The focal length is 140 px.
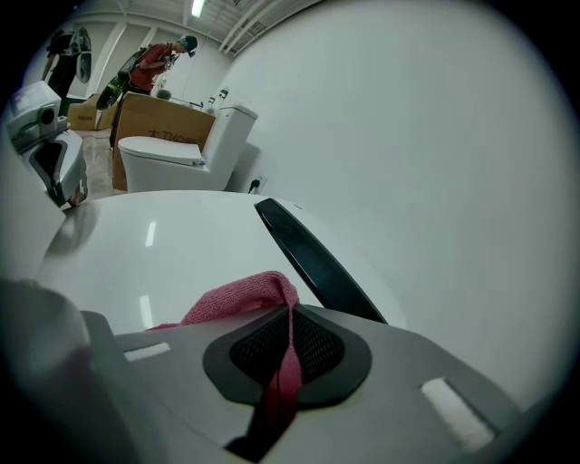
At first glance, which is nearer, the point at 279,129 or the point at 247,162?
the point at 279,129

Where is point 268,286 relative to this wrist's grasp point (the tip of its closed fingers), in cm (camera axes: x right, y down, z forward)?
(-1.0, -1.0, 0.0)

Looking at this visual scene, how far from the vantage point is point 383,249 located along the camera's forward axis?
12.13 inches

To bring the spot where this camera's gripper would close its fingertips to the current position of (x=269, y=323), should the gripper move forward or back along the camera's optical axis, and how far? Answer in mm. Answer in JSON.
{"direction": "back", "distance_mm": 29}

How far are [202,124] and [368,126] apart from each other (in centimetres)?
99.5

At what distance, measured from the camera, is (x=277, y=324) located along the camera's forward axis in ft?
0.28

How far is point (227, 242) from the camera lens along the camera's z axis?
15.5 centimetres

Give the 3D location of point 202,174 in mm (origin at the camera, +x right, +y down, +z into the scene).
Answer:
(-417, -286, 560)

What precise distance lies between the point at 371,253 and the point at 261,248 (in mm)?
298

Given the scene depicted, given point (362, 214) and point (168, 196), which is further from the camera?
point (362, 214)

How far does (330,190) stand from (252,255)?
346 mm

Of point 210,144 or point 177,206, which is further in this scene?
point 210,144

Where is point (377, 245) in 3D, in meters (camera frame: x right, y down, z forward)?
(0.227, 0.029, 0.319)

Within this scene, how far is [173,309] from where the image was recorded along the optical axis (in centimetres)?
7.8

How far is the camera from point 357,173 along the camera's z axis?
352 millimetres

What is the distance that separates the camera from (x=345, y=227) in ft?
1.24

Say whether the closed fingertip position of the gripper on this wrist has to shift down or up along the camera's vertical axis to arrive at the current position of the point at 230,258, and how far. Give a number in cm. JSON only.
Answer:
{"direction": "up", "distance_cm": 2.6}

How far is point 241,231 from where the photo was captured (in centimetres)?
17.9

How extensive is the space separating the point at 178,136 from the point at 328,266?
1.15 m

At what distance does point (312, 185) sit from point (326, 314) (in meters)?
0.43

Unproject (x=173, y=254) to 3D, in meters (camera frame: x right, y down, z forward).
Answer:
(-0.115, 0.020, 0.110)

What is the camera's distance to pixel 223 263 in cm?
13.1

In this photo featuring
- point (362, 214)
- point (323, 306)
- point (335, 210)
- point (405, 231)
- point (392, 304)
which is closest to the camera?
point (323, 306)

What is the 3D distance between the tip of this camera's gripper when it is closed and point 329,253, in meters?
0.10

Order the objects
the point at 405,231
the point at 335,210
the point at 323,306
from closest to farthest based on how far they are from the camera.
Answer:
the point at 323,306 < the point at 405,231 < the point at 335,210

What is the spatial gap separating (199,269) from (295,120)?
675mm

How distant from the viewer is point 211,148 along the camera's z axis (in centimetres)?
57.7
